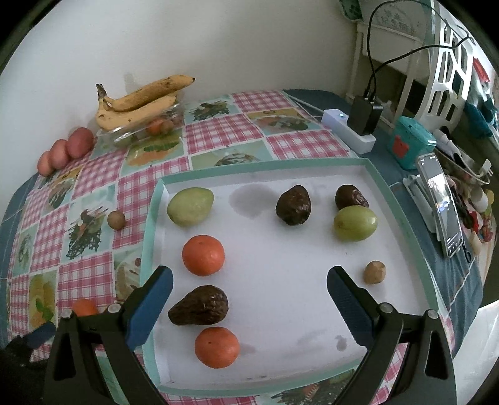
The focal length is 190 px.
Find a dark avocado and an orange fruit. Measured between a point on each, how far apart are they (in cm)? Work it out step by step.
Dark avocado: pixel (200, 307), depth ≈ 13.6 cm
Orange fruit: pixel (203, 255), depth ≈ 15.9 cm
Difference across the image ≈ 3.8 cm
Depth difference = 15.9 − 13.6 = 2.3 cm
Straight-line distance = √(difference across the image² + depth difference²) = √(3.8² + 2.3²) = 4.4 cm
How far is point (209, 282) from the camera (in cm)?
17.6
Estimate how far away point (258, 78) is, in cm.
41.6
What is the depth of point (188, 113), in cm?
38.4
